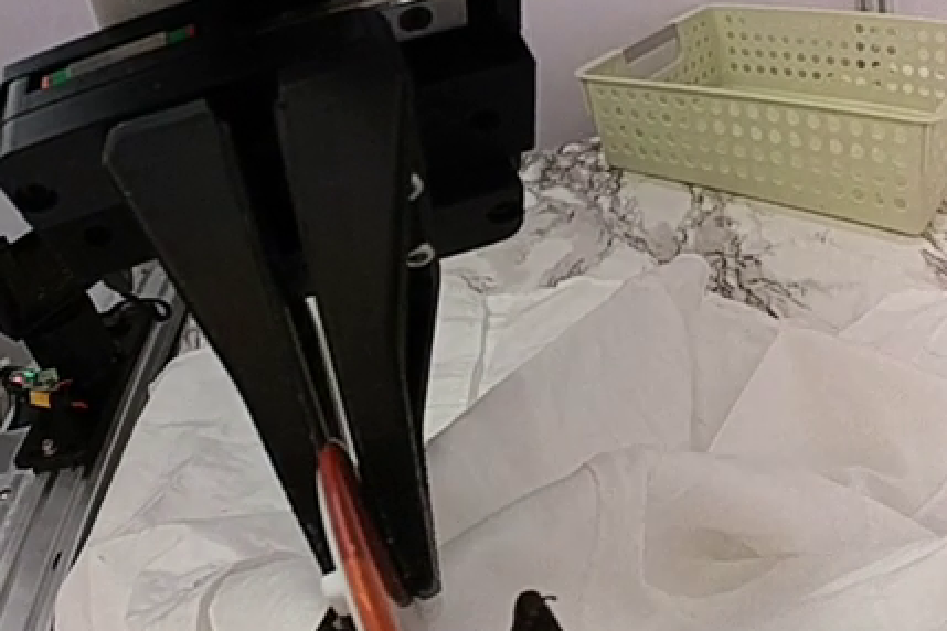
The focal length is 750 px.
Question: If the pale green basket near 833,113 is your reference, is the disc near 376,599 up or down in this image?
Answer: Down.

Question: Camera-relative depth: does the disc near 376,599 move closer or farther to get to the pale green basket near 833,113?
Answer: Farther.

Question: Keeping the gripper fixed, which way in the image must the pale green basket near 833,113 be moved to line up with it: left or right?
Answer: Left.

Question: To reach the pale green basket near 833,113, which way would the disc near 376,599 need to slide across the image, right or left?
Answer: Right.

